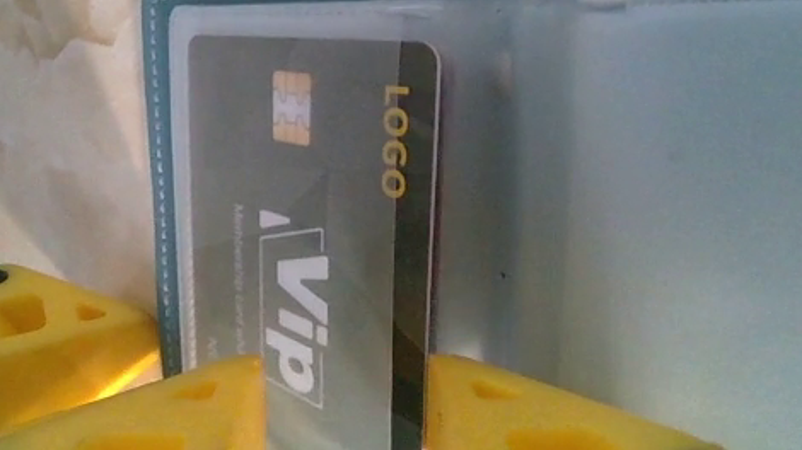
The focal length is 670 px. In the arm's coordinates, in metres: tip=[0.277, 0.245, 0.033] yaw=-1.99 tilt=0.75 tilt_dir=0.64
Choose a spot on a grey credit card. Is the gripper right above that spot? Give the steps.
Grey credit card: at (309, 258)
Where the gripper would land: (371, 375)
Offset right in the picture ≈ -0.012 m
Offset up in the picture ≈ 0.015 m
Picture right, in the arm's axes = (cos(yaw), sin(yaw)) = (cos(-1.99), sin(-1.99)) = (-0.407, -0.913)
Picture up, in the arm's axes = (-sin(yaw), cos(yaw)) = (0.913, -0.407)
Move = offset right × picture right + offset up × picture up = -0.012 × (-0.407, -0.913) + 0.015 × (0.913, -0.407) = (0.019, 0.005) m
Goal = tip + move = (0.277, 0.245) + (0.019, 0.005) = (0.296, 0.250) m
Distance to move = √(0.019² + 0.005²) = 0.01965 m
Lined up (within 0.02 m)? 0.01965 < 0.02, so yes
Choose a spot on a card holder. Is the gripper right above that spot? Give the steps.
Card holder: at (661, 164)
Where the gripper would land: (371, 375)
Offset right in the picture ≈ 0.037 m
Offset up in the picture ≈ 0.034 m
Picture right, in the arm's axes = (cos(yaw), sin(yaw)) = (cos(-1.99), sin(-1.99)) = (-0.407, -0.913)
Picture up, in the arm's axes = (-sin(yaw), cos(yaw)) = (0.913, -0.407)
Move = offset right × picture right + offset up × picture up = 0.037 × (-0.407, -0.913) + 0.034 × (0.913, -0.407) = (0.016, -0.048) m
Goal = tip + move = (0.277, 0.245) + (0.016, -0.048) = (0.293, 0.197) m
Distance to move = √(0.016² + (-0.048)²) = 0.051 m
Lined up (within 0.02 m)? 0.051 ≥ 0.02, so no
